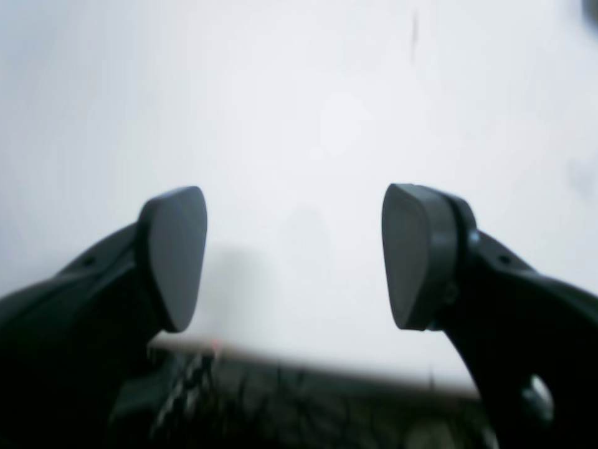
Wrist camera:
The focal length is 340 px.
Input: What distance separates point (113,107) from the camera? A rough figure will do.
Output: About 27 cm
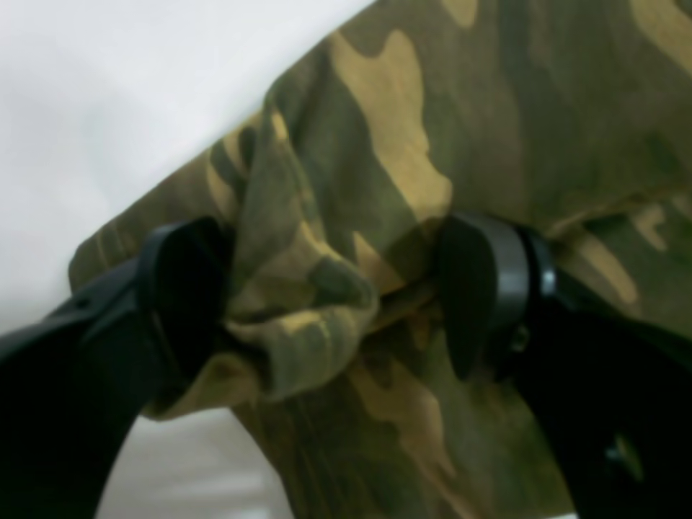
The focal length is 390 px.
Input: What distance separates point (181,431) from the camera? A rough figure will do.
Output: About 16 cm
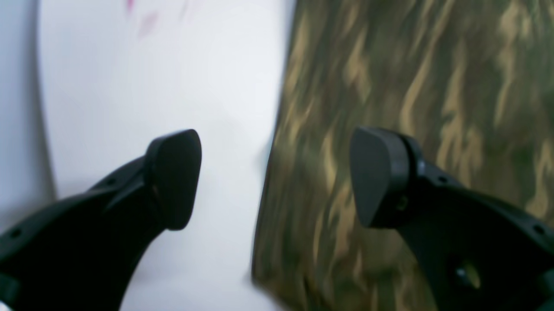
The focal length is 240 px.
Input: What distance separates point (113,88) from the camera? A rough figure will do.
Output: About 29 cm
